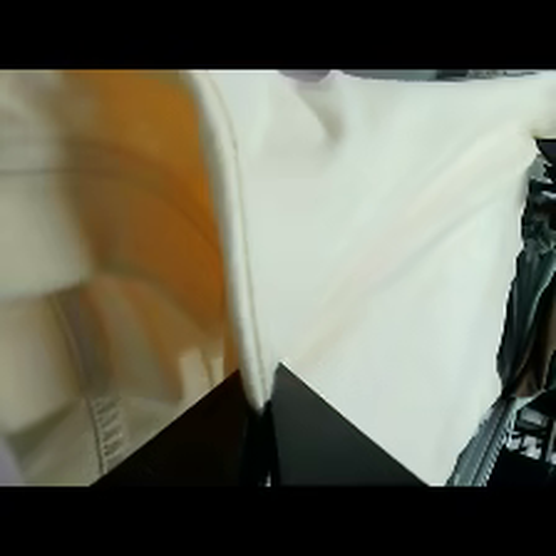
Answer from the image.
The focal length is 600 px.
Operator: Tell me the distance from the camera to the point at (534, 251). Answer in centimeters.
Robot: The depth is 86.6 centimetres.
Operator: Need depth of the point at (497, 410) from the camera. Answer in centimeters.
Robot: It's about 93.5 centimetres away.
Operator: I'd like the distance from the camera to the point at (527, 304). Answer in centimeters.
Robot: Roughly 91.0 centimetres from the viewpoint.
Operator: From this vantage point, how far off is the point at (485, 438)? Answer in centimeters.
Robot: The depth is 86.5 centimetres.
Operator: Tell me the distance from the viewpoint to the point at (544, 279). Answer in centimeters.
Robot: That's 87.7 centimetres.
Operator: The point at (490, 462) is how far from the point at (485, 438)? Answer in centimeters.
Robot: approx 4.7 centimetres
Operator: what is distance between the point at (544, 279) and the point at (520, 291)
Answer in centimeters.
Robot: About 4.3 centimetres, straight-line.
